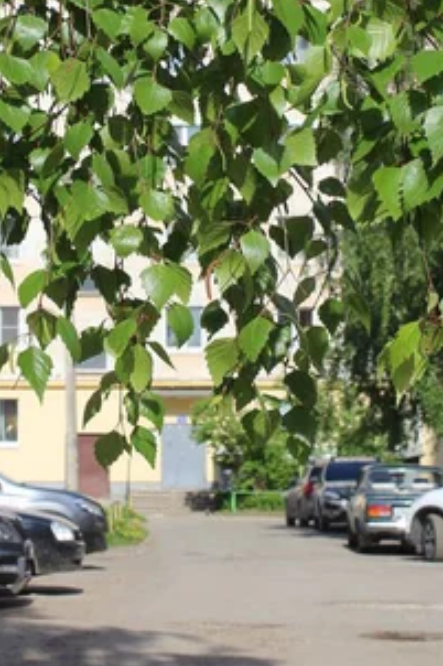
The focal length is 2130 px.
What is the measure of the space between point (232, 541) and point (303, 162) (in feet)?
132

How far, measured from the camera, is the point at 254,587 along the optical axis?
26.2 meters

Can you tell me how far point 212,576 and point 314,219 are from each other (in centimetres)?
2460

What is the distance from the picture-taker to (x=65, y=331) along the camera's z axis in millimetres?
4506

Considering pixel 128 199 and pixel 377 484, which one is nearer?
pixel 128 199

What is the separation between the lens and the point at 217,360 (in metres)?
4.26

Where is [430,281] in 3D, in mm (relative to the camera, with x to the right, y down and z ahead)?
(425, -105, 4340)

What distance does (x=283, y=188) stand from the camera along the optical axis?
4.34 metres

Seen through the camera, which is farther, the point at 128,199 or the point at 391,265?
the point at 391,265

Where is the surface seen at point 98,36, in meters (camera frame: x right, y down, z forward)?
(-0.27, -0.65, 4.65)

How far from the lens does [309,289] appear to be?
4615mm

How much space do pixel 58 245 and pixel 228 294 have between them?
1.38ft

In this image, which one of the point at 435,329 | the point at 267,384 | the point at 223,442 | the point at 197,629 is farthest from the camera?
the point at 223,442

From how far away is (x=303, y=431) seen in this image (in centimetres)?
465

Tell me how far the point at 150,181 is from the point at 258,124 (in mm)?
426

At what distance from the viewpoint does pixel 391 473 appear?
133ft

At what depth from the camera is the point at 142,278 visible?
4230 mm

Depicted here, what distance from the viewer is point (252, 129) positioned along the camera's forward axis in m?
4.18

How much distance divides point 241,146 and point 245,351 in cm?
41

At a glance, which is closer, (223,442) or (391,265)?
(391,265)

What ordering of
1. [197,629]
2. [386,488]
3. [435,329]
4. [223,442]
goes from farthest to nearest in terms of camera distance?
[223,442]
[386,488]
[197,629]
[435,329]

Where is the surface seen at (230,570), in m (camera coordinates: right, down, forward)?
(0.13, 3.42, 30.95)

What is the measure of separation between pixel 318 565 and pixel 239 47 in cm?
2896
